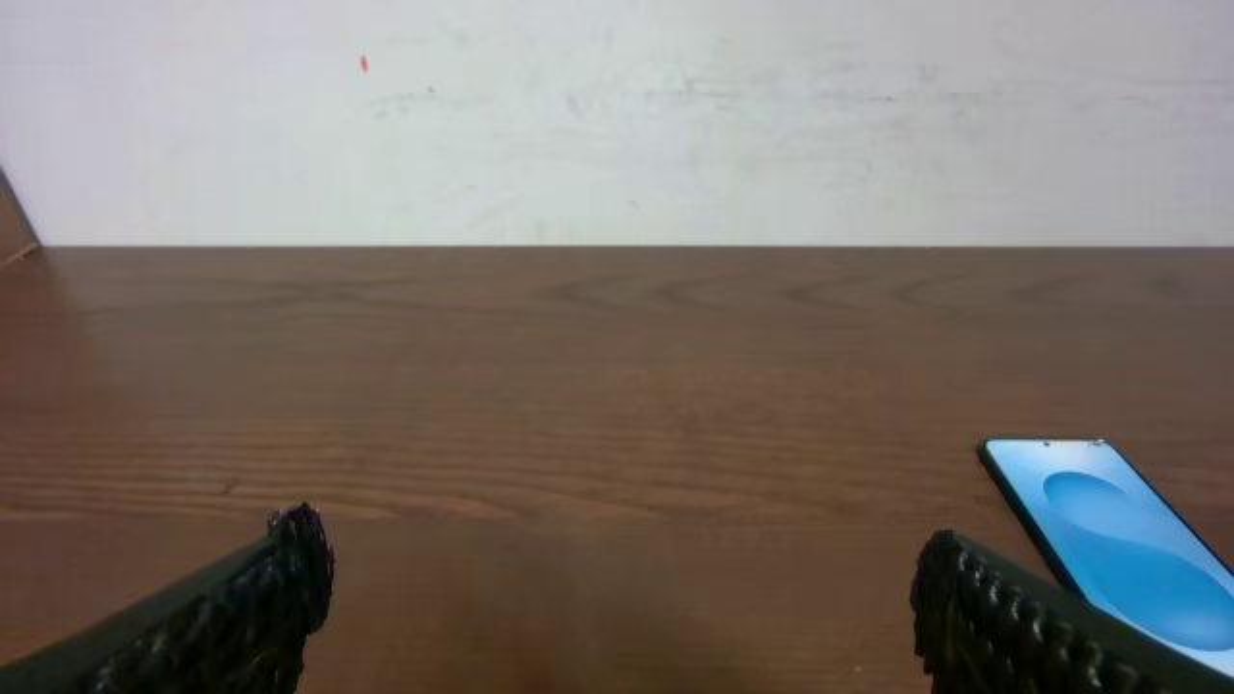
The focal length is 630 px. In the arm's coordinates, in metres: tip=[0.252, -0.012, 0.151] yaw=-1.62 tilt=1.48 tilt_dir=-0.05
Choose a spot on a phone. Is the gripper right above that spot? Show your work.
Phone: pixel (1128, 558)
Going straight down, the gripper lands: below the image
Offset right in the image ≈ 0.240 m
Offset up in the image ≈ 0.134 m
Image right, in the arm's axes = (cos(yaw), sin(yaw)) = (cos(-1.62), sin(-1.62)) = (-0.049, -0.999)
Image up, in the arm's axes = (-sin(yaw), cos(yaw)) = (0.999, -0.049)
Move = offset right × image right + offset up × image up = 0.240 × (-0.049, -0.999) + 0.134 × (0.999, -0.049) = (0.122, -0.246) m
Target = tip + move = (0.252, -0.012) + (0.122, -0.246) = (0.374, -0.258) m
Length of the move = √(0.122² + (-0.246)²) = 0.275 m
Lined up (within 0.02 m)? 0.275 ≥ 0.02, so no
